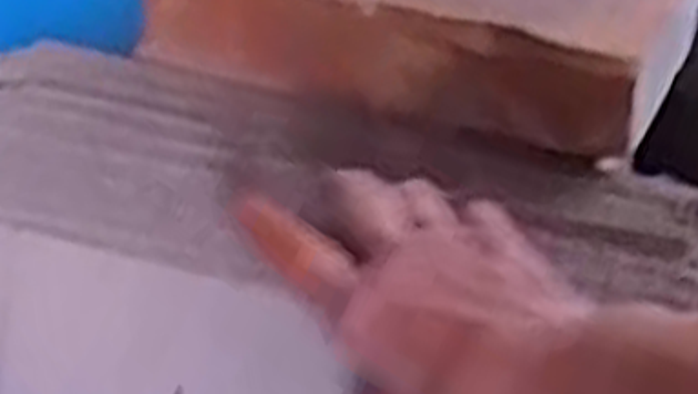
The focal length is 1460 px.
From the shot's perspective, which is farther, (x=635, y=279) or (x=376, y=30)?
(x=376, y=30)

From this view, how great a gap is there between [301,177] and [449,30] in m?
0.098

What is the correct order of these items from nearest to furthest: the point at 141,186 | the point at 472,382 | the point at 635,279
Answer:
the point at 472,382
the point at 635,279
the point at 141,186

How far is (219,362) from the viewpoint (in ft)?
1.919

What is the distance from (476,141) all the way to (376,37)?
0.216 feet

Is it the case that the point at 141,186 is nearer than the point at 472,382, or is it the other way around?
the point at 472,382

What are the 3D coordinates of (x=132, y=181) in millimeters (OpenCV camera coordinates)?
(-96, -7, 647)

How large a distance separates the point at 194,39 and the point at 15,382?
19.0 cm

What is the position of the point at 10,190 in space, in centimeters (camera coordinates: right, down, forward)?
(-14.8, -0.3, 64.2)

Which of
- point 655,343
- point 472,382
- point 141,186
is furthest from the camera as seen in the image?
point 141,186

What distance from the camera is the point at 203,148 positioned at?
2.217 ft

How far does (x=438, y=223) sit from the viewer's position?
0.541 meters

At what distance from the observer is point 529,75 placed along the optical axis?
63.4 cm

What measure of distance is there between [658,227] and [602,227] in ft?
0.091

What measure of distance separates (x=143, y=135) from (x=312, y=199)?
0.437 feet

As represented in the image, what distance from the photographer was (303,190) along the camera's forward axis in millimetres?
596

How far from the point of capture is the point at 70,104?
27.73 inches

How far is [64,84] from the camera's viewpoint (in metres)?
0.717

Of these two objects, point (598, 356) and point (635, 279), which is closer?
point (598, 356)

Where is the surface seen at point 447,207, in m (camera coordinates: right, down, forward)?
(0.037, 0.004, 0.552)

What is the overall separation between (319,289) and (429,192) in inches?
2.75

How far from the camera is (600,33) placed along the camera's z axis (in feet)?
2.181

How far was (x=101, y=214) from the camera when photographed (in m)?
0.628
